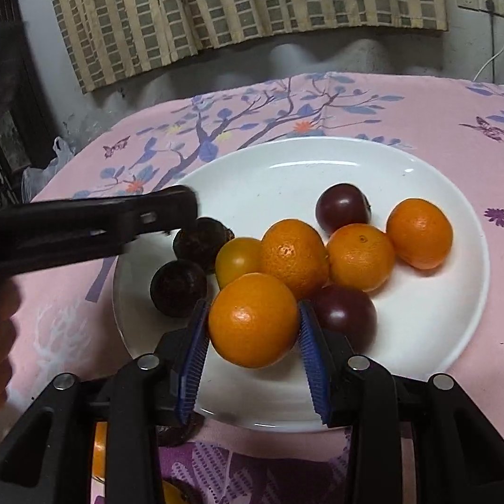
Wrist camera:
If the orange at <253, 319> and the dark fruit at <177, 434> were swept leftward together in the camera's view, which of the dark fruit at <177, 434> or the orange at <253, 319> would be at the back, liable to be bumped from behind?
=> the orange
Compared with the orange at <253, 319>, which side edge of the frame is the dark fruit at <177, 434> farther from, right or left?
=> right
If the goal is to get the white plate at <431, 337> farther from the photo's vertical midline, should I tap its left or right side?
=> left
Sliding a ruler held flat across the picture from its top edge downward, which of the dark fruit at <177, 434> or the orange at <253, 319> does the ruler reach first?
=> the orange
